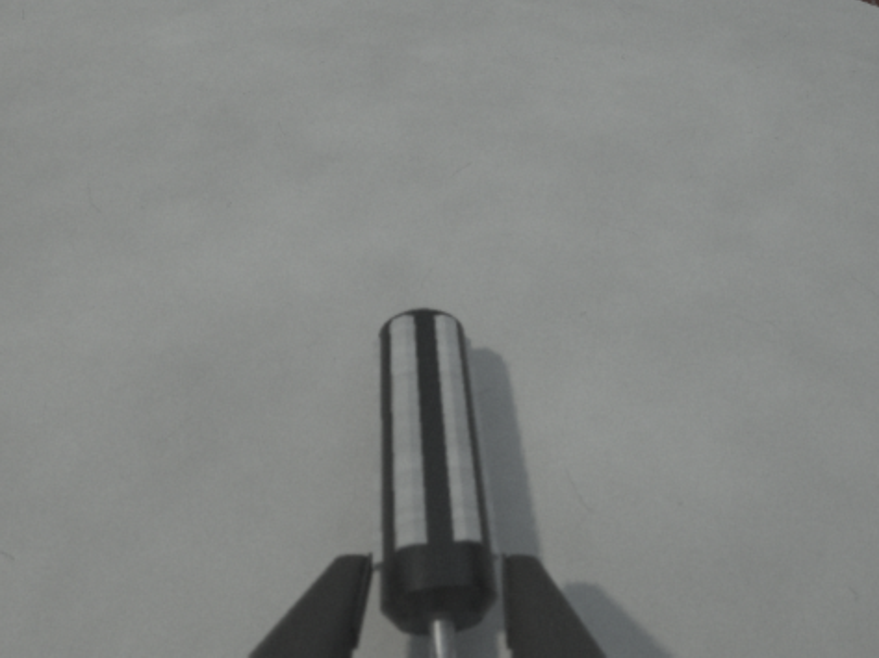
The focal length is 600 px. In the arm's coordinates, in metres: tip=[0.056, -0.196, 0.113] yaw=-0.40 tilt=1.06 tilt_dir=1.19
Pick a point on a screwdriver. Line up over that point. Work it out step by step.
Screwdriver: pixel (431, 480)
Spot straight below the gripper: (443, 593)
Gap right in the picture ≈ -0.001 m
Gap up in the picture ≈ 0.014 m
Picture right, in the arm's axes = (cos(yaw), sin(yaw)) = (cos(-0.40), sin(-0.40)) = (0.921, -0.389)
Picture up, in the arm's axes = (-sin(yaw), cos(yaw)) = (0.389, 0.921)
Move = gap right * picture right + gap up * picture up = -0.001 * (0.921, -0.389) + 0.014 * (0.389, 0.921) = (0.005, 0.013) m
Goal = tip + move = (0.056, -0.196) + (0.005, 0.013) = (0.061, -0.183) m
Length of the move = sqrt(0.005^2 + 0.013^2) = 0.014 m
Lined up to begin with (within 0.02 m)? 0.014 < 0.02, so yes
